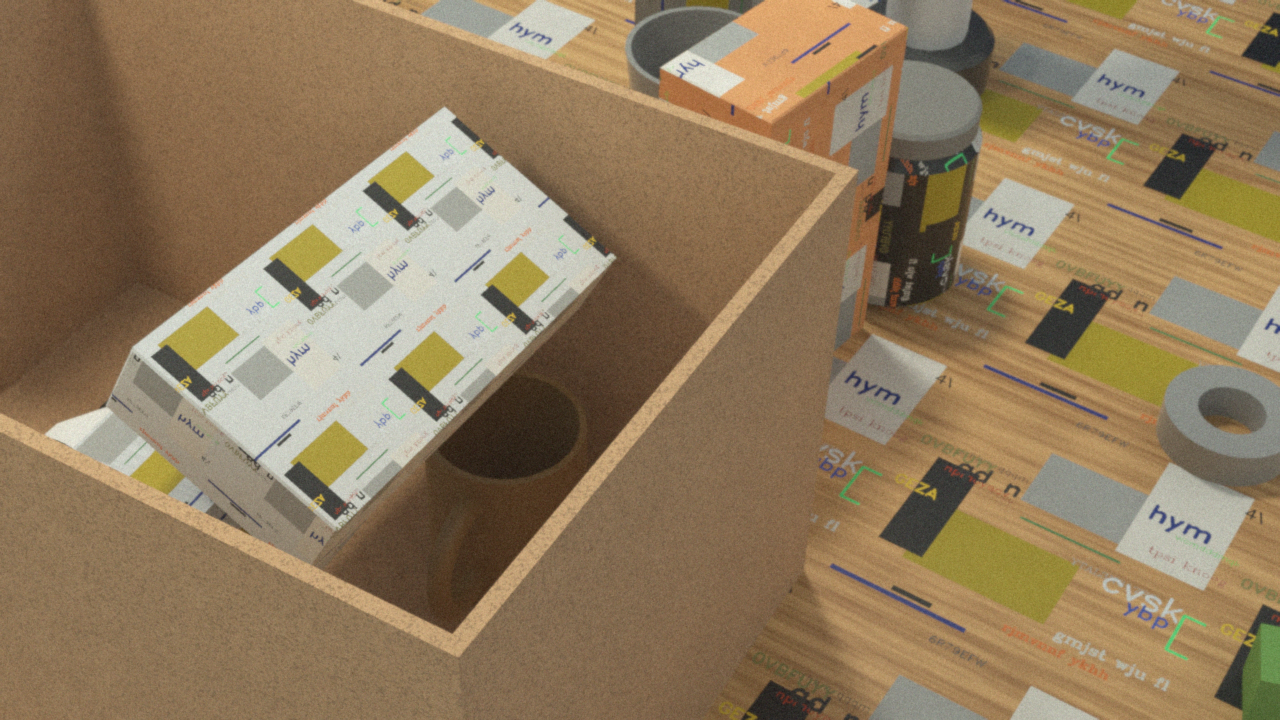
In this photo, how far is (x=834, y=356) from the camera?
936 mm

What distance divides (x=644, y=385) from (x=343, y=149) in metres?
0.165

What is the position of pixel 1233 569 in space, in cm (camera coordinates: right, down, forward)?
(26.5, 9.3, 84.1)

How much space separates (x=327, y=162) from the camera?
824 mm

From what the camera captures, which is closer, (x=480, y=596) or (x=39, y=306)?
(x=480, y=596)

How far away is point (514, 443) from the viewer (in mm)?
827

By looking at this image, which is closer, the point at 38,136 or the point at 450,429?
the point at 450,429

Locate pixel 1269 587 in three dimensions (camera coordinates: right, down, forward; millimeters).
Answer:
(279, 101, 834)

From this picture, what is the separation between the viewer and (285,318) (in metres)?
0.639

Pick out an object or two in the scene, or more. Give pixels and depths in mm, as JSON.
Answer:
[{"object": "box", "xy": [359, 338], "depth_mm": 649}]

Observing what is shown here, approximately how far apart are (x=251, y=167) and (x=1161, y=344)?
45.6 cm

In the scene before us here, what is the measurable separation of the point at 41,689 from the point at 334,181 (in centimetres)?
26.3

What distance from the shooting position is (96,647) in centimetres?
62.9

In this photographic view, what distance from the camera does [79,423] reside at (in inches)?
32.34

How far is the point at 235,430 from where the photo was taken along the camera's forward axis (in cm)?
60.6

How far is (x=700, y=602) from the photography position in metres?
0.707

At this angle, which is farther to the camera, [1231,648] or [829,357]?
[1231,648]

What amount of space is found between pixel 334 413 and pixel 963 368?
15.86 inches
